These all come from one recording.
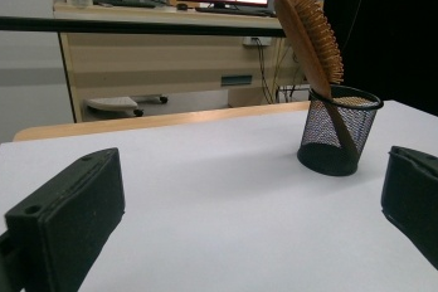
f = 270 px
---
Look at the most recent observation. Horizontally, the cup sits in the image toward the right.
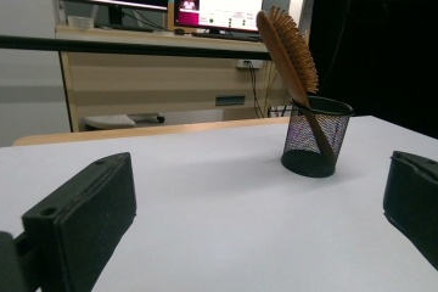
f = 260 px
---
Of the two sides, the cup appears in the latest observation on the right.
